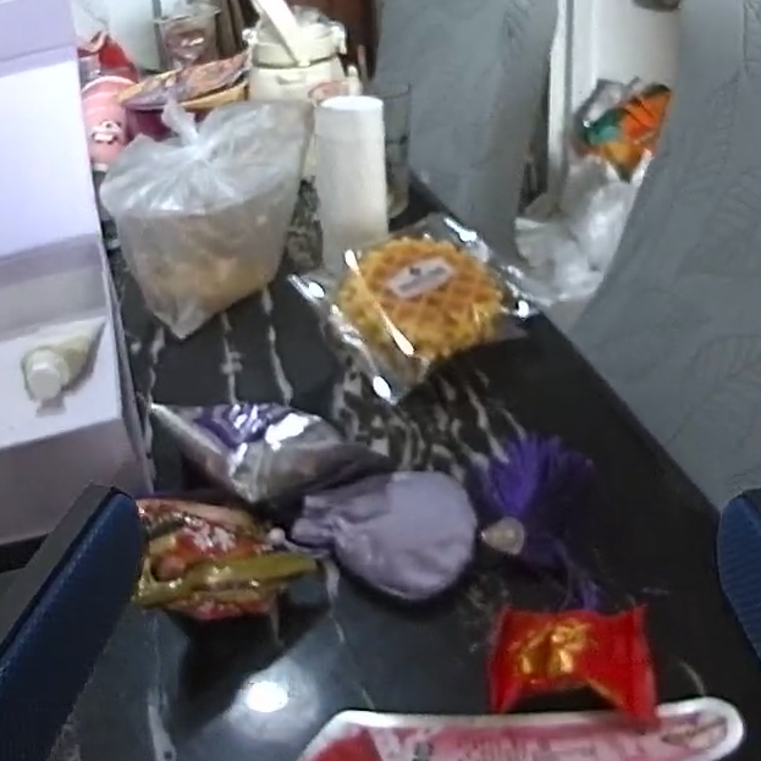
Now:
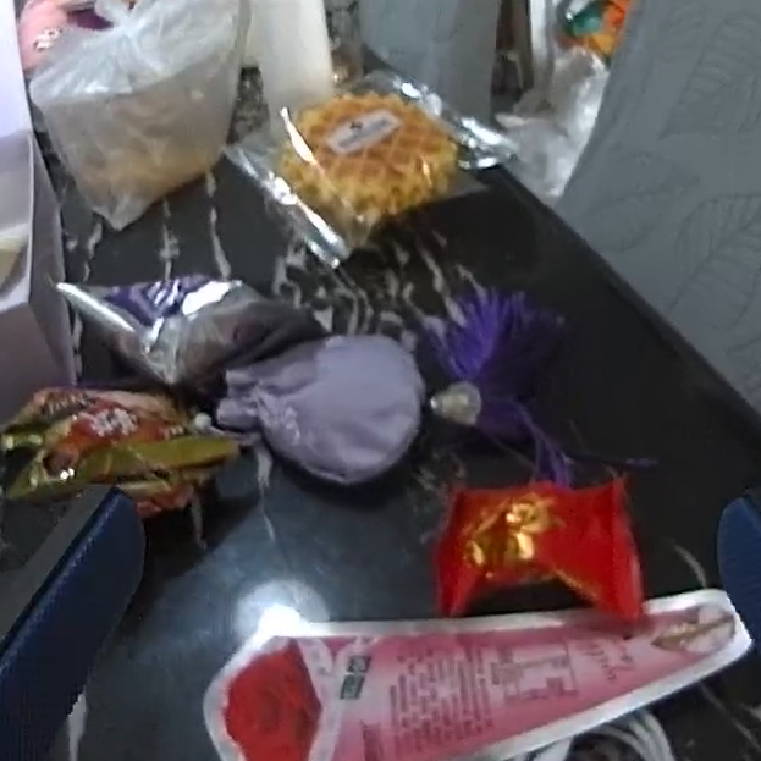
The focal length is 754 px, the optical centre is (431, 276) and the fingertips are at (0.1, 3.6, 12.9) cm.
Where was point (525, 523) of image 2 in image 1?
[567, 643]
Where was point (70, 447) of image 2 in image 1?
[176, 559]
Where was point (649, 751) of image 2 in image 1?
out of view
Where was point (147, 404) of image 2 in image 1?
[230, 519]
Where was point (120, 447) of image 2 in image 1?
[219, 561]
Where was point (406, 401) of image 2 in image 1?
[462, 533]
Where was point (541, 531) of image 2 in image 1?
[579, 650]
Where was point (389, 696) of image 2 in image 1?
out of view
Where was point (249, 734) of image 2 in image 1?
out of view
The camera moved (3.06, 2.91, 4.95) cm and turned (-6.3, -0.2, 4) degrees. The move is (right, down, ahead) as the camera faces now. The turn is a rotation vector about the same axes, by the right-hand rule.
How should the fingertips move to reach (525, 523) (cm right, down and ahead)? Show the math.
Match in image 1: (567, 643)
Lens distortion: too large to triangulate
Depth by eye: about 20.8 cm
Right of the camera: about 2.7 cm
Down from the camera: about 7.1 cm
From the fingertips = (right, down, depth) - fingertips = (2.7, 7.1, 20.8) - (0.1, 3.6, 12.9) = (2.6, 3.5, 7.9) cm
Is that point where the fingertips would close? no
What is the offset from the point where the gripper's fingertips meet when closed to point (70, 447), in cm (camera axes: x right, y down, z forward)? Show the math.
Match in image 1: (176, 559)
Lens distortion: too large to triangulate
Depth by eye: about 23.0 cm
Right of the camera: about -12.2 cm
Down from the camera: about 5.8 cm
From the fingertips = (right, down, depth) - fingertips = (-12.2, 5.8, 23.0) - (0.1, 3.6, 12.9) = (-12.3, 2.2, 10.1) cm
Is that point where the fingertips would close? no
